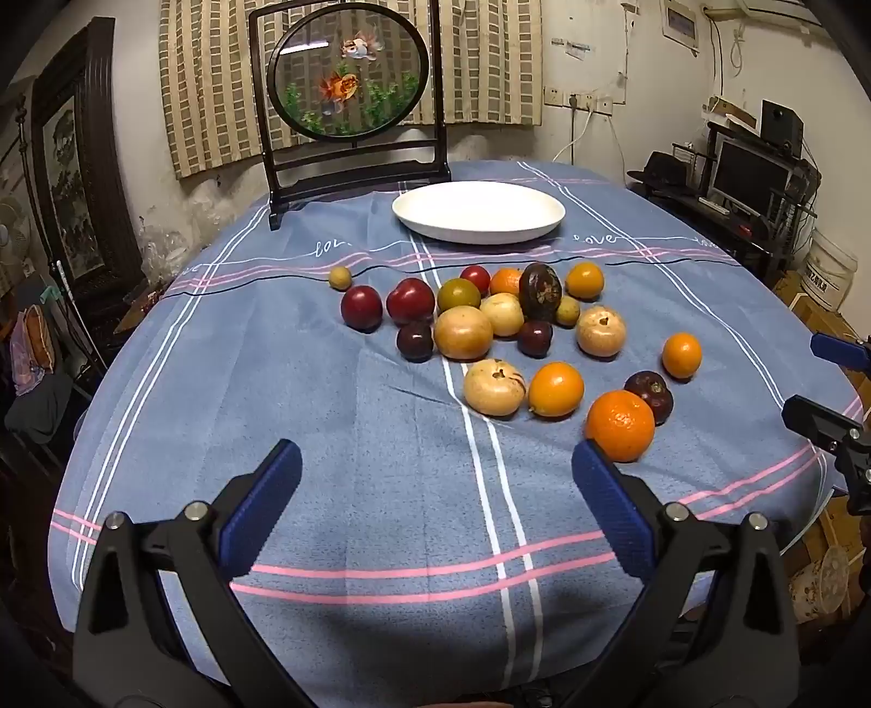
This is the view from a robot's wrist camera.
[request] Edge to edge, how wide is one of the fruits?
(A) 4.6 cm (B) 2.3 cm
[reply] A
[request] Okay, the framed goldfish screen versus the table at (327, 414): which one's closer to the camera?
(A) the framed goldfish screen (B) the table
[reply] B
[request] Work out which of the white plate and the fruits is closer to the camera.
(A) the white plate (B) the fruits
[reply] B
